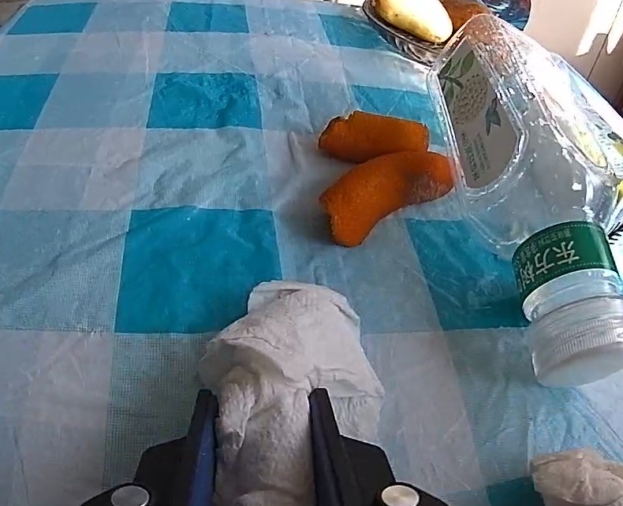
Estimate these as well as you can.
How much distance lies between the point at (137, 324) and the blue checked table seen at (39, 244), point to point? Give it in millimetres. Number only.
51
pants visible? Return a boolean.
False
Is there a large white paper towel in this image? Return a boolean.
True
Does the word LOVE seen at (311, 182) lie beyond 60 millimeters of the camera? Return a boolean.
No word LOVE in this image
